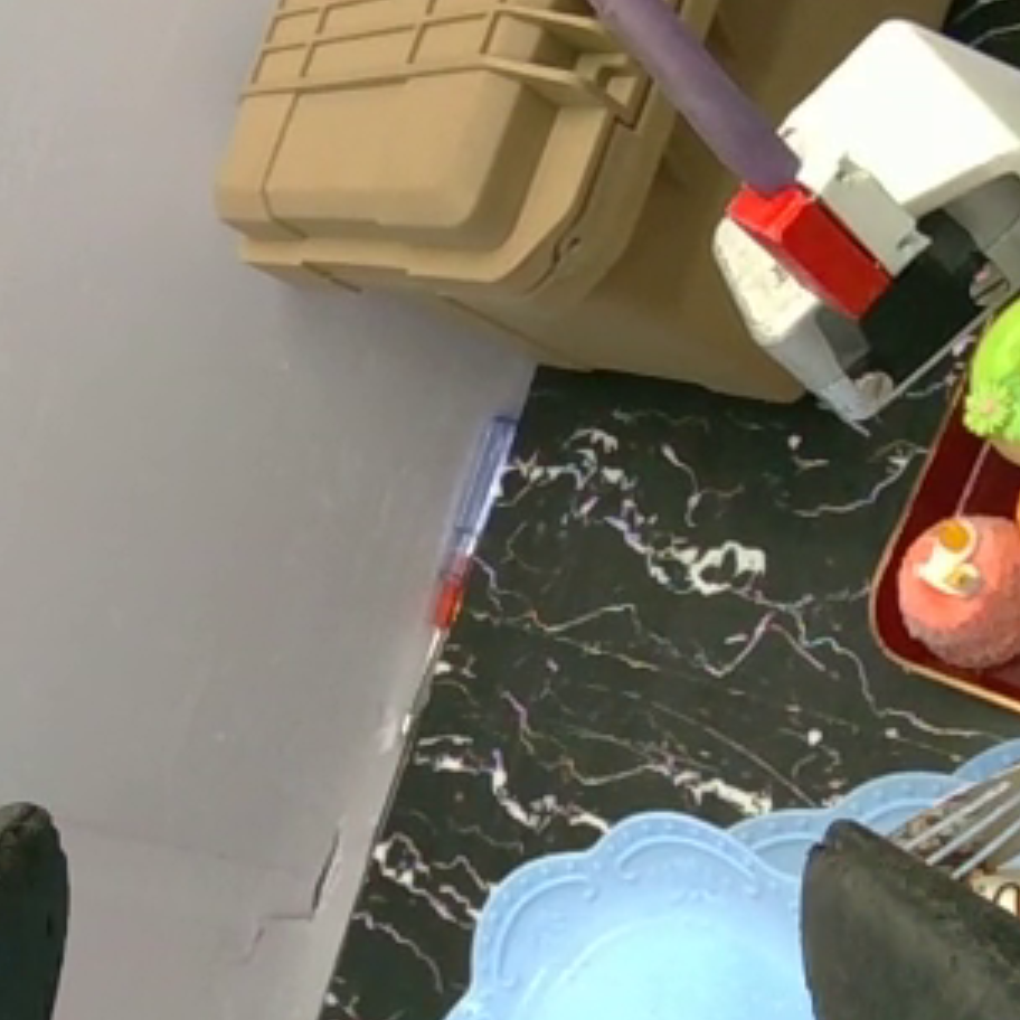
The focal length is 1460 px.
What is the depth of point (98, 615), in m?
0.717
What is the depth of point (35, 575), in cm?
69.5
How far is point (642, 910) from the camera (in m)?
0.353
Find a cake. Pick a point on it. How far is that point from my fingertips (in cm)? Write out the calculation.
Where the fingertips would meet: at (427, 834), depth ≈ 14.9 cm
Cake: at (974, 582), depth ≈ 51.4 cm
Ahead = object depth − fingertip depth = 51.4 − 14.9 = 36.5 cm
Right of the fingertips ≈ 18.8 cm
Down from the fingertips ≈ -4.6 cm
Straight-line distance = √(ahead² + right² + down²) = √(36.5² + 18.8² + (-4.6)²) = 41.3 cm
